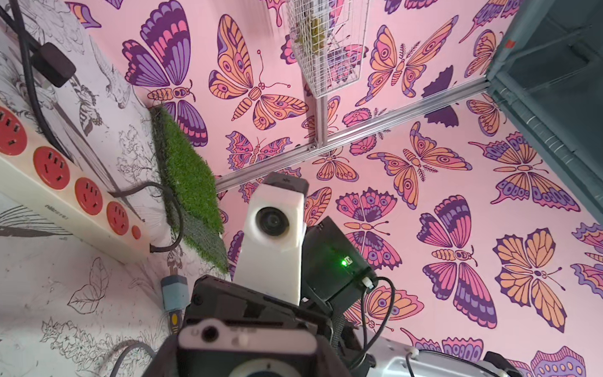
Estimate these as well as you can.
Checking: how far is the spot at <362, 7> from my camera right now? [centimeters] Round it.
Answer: Somewhere near 63 cm.
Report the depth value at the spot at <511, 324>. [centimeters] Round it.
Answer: 76 cm or so.
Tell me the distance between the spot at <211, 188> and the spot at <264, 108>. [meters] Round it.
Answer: It comes to 0.26 m.
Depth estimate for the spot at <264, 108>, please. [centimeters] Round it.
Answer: It's about 76 cm away.
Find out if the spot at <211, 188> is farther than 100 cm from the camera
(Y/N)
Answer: N
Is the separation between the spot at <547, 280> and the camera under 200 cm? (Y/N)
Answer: Y
